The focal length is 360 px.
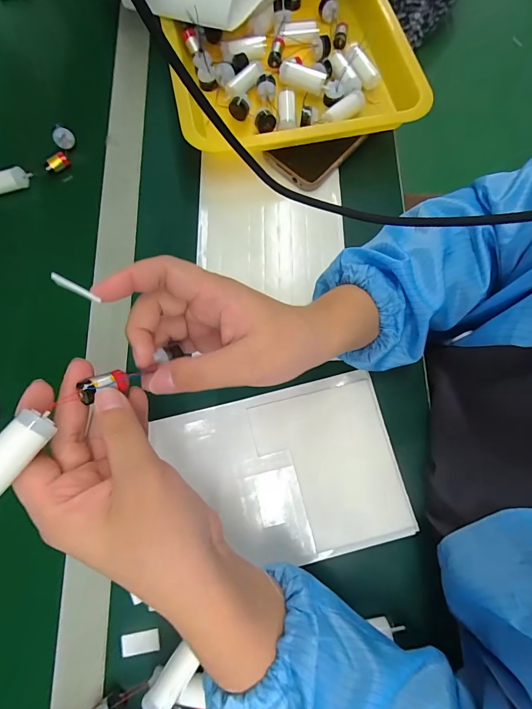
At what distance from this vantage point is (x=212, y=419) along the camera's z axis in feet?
1.07

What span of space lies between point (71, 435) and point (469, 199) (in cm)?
36.2

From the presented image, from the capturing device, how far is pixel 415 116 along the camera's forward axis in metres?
0.36

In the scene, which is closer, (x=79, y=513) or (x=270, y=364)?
(x=79, y=513)

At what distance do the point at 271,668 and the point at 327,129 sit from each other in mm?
439

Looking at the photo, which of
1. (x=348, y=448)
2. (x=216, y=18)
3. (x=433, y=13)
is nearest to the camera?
(x=348, y=448)

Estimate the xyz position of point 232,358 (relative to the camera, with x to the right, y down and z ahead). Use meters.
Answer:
(-0.021, 0.003, 0.226)

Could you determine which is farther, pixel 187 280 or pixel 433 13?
pixel 433 13

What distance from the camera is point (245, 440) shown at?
33.0cm

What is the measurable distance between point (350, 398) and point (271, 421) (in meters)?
0.08

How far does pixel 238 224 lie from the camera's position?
379mm

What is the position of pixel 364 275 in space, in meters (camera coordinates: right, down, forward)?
(0.079, -0.063, 0.285)

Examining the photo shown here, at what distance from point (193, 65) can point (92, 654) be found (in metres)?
0.59

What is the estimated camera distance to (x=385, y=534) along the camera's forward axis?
310 mm

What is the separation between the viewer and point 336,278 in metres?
0.31

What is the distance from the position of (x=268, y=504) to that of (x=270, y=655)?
128mm

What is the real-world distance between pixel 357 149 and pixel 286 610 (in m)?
0.44

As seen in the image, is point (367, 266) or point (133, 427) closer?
point (133, 427)

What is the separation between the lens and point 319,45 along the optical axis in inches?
16.03

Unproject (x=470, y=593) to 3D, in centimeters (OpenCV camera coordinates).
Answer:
(13.2, 15.5, 23.0)

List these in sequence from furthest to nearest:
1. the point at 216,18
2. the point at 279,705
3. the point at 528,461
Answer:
the point at 216,18, the point at 528,461, the point at 279,705

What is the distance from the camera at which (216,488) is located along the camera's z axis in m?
0.32

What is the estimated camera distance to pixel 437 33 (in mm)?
1486
